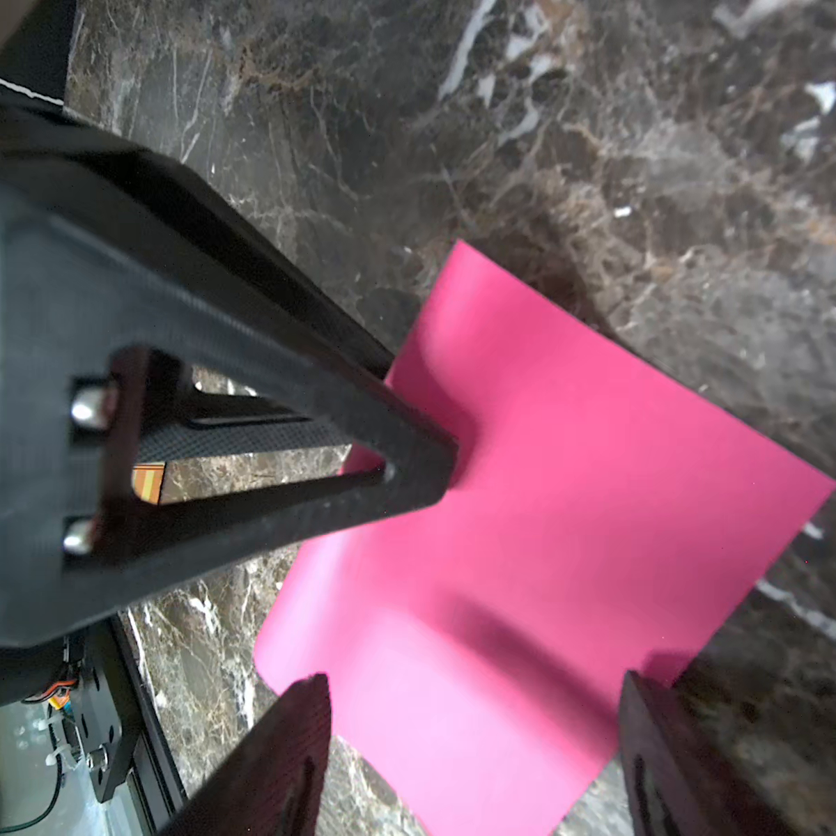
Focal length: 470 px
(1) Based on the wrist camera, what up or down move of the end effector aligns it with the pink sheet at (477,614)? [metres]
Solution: up 0.004
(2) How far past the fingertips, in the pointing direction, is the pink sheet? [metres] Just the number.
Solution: 0.017
